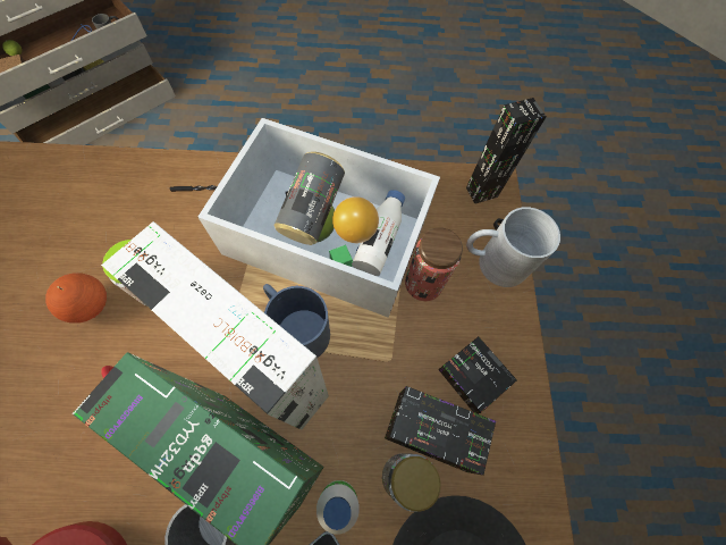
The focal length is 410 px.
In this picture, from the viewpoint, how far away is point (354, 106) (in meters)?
2.082

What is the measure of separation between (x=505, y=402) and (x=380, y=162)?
40.9cm

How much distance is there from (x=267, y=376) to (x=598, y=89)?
8.362ft

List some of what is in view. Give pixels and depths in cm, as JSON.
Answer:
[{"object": "bottle", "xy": [382, 236], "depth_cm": 60.2}, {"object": "can", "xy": [310, 198], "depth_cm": 56.2}, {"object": "box", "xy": [221, 326], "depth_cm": 35.0}]

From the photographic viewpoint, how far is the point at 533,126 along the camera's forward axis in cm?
58.2

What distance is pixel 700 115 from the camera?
84.76 inches

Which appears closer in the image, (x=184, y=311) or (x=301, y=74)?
(x=184, y=311)

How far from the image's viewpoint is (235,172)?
24.08 inches

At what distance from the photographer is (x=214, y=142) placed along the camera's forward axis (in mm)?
1953

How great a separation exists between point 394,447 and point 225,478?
0.332 metres

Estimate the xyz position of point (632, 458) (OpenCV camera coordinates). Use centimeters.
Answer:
(97.0, 66.8, 145.9)

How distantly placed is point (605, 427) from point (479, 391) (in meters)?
1.237

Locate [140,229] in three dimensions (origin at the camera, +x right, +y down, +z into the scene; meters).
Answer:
(-0.384, -0.073, 0.698)

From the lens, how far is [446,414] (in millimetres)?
523

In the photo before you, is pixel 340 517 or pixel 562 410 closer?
pixel 340 517

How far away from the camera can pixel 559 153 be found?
200.9 cm

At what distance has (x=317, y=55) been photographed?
2220 millimetres

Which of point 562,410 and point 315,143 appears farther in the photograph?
point 562,410
